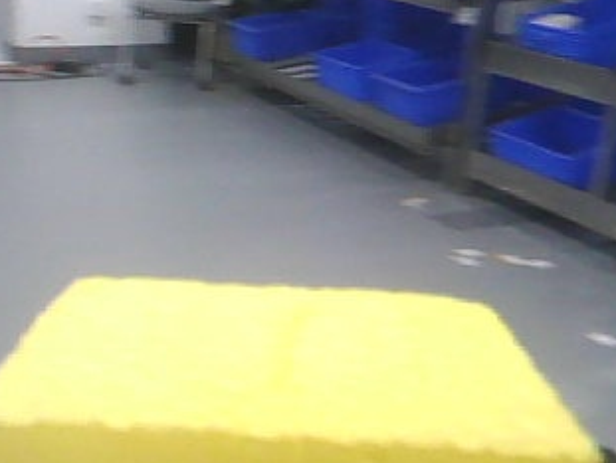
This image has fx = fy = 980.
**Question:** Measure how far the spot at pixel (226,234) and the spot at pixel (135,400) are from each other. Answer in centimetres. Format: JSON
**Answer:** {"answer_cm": 301.9}

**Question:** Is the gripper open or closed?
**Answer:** The gripper's fingers can't be clearly seen in this photo, so I can't tell whether it is open or closed.

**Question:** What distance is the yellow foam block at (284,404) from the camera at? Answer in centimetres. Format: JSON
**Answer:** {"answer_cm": 7.9}

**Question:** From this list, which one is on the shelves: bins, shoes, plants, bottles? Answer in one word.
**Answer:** Bins

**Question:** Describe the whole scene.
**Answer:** A large yellow block-like object fills the bottom of the view, above a smooth grey floor. Behind it, metal shelves along the right and back hold several blue bins. A few small pale scraps lie on the floor near the shelves.

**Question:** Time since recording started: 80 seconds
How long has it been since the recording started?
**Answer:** It has been 80 seconds since the recording started.

